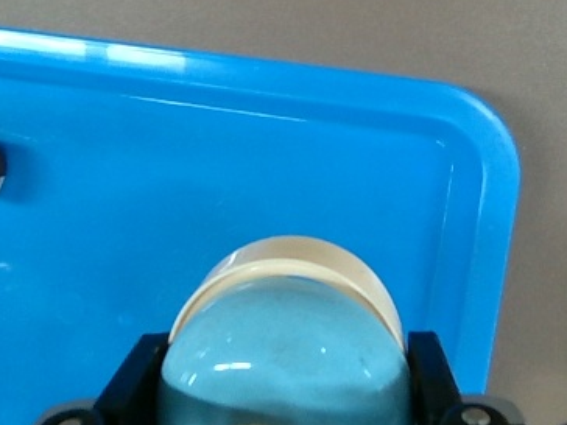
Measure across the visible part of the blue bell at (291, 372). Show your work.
Real span: about 5.4 cm
Opposite edges: (161, 372), (408, 372)
Apparent span = 408 - 161 = 247 px
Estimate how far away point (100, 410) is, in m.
0.12
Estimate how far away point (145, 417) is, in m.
0.13
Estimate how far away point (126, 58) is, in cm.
24.5
